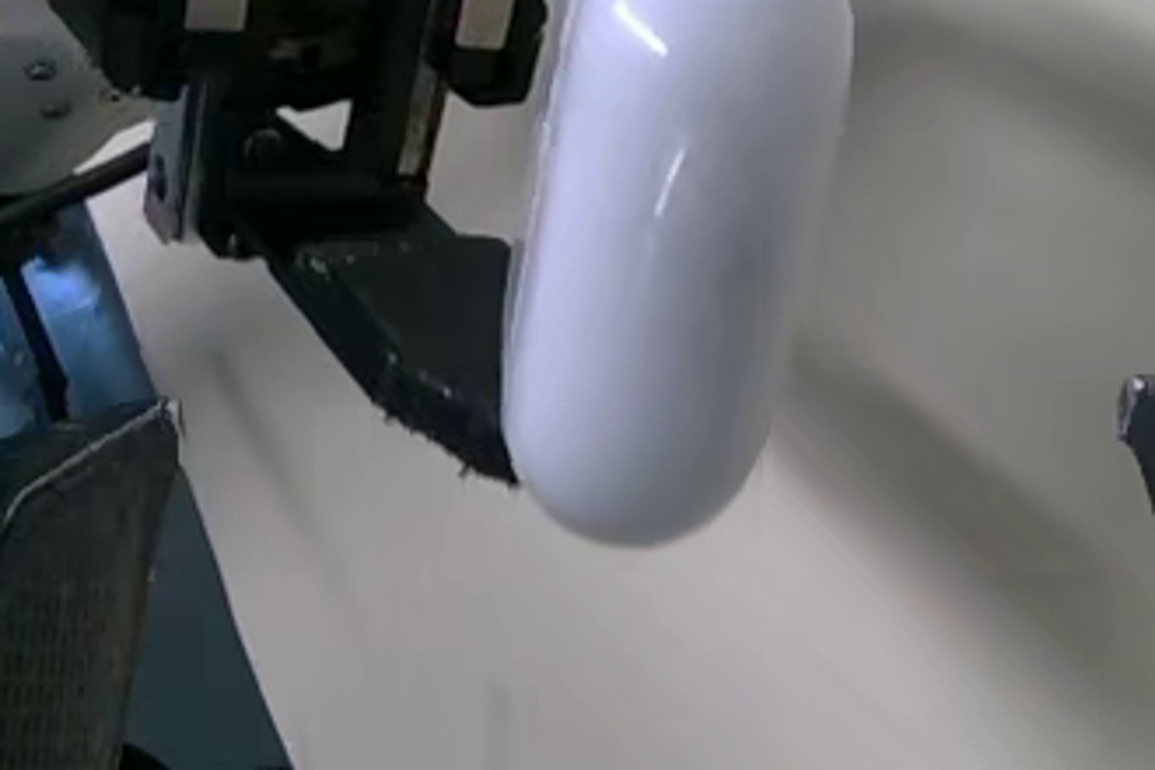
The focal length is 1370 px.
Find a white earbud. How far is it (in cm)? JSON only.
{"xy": [691, 127], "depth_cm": 8.6}
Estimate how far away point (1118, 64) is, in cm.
21.2
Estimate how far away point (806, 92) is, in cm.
8.8
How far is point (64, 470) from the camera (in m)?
0.08
